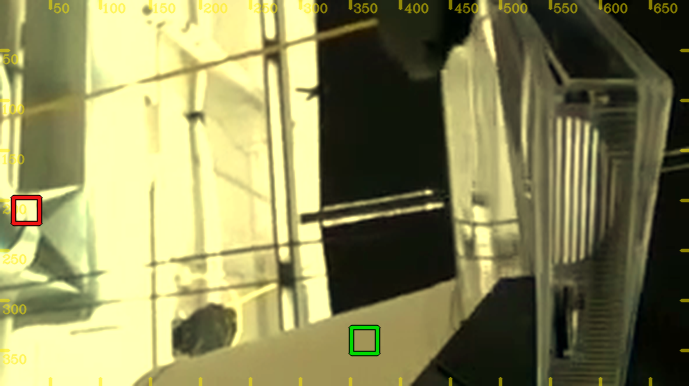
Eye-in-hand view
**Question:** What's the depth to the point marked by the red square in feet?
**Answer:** Its depth is about 9.6 feet.

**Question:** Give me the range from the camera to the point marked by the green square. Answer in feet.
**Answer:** That's 1.4 feet.

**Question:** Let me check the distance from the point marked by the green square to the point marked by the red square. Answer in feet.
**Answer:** Around 9.0 feet.

